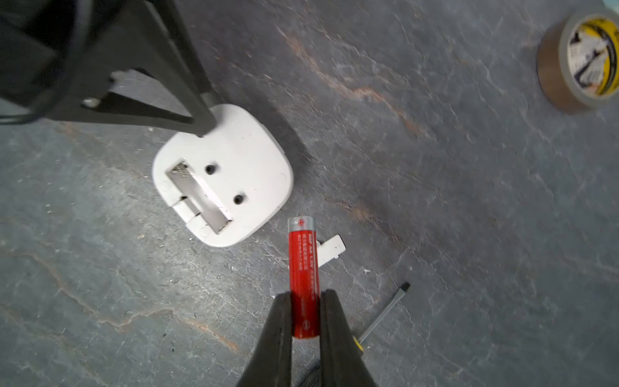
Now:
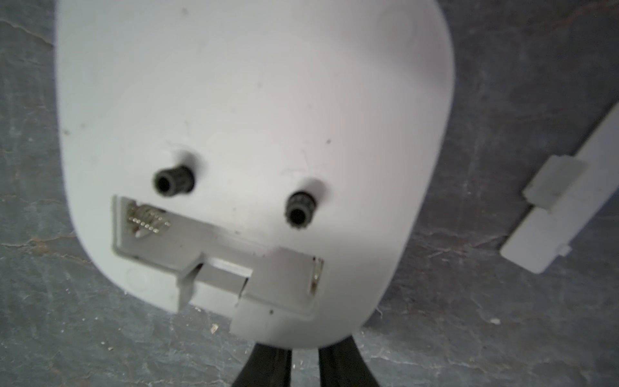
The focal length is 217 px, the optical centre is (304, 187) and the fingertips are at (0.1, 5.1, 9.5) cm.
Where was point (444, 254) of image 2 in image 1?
[270, 256]
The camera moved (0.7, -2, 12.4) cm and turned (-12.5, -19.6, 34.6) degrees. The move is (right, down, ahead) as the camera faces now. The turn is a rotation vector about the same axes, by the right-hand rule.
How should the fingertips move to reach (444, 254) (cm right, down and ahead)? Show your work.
Same point in image 1: (270, 256)
Lens distortion: small, but non-square pixels can throw off triangulation
Depth ≈ 8.7 cm
Right of the camera ≈ 5.6 cm
Down from the camera ≈ 2.5 cm
From the fingertips = (right, down, depth) - fingertips = (5.6, 2.5, 8.7) - (0.1, 5.1, 9.5) = (5.5, -2.6, -0.8) cm
Between the fingers? no
